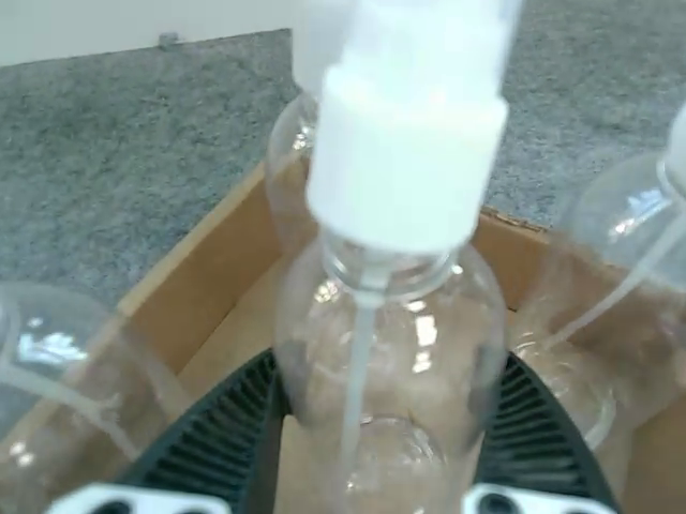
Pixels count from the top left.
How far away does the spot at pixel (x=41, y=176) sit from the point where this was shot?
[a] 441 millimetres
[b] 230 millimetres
[b] 230 millimetres
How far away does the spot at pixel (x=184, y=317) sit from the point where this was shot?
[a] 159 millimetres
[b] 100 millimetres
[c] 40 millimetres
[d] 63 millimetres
[a] 159 millimetres
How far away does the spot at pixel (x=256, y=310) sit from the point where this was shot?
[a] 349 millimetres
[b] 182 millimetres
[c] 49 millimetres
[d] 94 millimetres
[b] 182 millimetres
